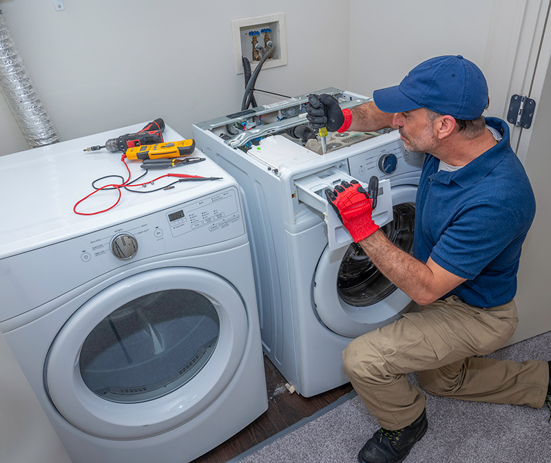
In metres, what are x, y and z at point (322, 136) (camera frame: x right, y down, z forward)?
(0.13, -0.27, 1.26)

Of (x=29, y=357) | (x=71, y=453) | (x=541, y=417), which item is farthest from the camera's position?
(x=541, y=417)

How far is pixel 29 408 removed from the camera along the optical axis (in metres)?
0.85

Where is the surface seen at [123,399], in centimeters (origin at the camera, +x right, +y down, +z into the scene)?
(-42, 47, 124)

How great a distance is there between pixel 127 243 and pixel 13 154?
0.64 metres

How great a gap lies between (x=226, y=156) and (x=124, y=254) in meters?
0.53

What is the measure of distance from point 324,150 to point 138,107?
78 cm

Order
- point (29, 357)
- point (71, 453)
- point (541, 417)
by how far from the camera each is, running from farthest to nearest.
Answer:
1. point (541, 417)
2. point (71, 453)
3. point (29, 357)

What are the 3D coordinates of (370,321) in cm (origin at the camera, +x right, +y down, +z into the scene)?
(32, 30, 152)

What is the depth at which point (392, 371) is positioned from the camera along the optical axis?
1249 millimetres

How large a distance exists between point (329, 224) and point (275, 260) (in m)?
0.35

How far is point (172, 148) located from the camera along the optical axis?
4.10 feet

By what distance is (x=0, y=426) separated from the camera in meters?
0.72

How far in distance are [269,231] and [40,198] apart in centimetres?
62

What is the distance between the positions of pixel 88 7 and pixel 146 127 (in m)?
0.42

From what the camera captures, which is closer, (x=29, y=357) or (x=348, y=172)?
(x=29, y=357)

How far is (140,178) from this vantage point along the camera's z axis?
1.19 metres

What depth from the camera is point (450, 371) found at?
1502 millimetres

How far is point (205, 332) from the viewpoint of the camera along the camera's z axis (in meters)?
1.32

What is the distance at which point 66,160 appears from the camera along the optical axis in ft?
4.33

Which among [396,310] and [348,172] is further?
[396,310]

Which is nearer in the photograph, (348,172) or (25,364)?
(25,364)

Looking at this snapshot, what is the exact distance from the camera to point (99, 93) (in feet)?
5.08
